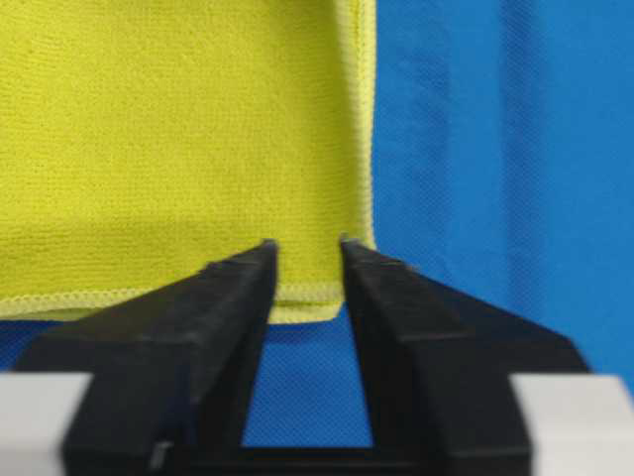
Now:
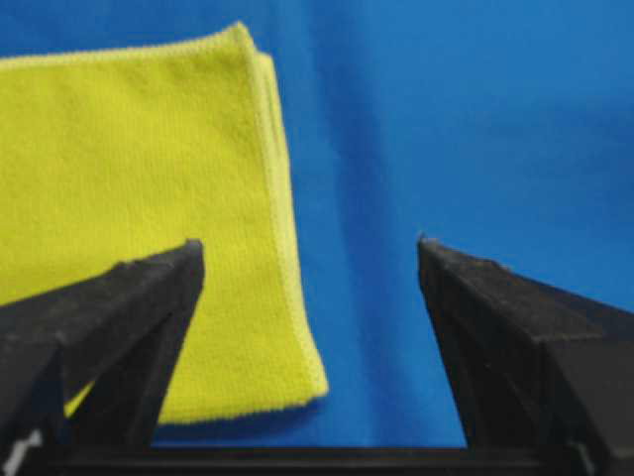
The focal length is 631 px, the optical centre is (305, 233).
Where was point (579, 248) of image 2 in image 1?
out of view
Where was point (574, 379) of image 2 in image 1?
on the gripper
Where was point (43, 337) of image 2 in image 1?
on the gripper
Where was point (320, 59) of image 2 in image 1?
out of view
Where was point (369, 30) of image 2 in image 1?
out of view
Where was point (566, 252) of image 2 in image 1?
out of view
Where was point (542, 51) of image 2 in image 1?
out of view
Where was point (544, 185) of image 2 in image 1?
out of view
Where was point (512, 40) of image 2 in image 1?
out of view
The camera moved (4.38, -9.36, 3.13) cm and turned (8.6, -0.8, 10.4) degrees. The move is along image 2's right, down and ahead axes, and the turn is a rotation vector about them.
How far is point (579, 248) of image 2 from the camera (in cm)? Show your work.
Same point in image 1: out of view, so can't triangulate
Depth ≈ 19.9 cm
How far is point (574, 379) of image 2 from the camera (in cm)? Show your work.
Same point in image 1: it moves with the camera, so can't triangulate
Depth ≈ 8.8 cm
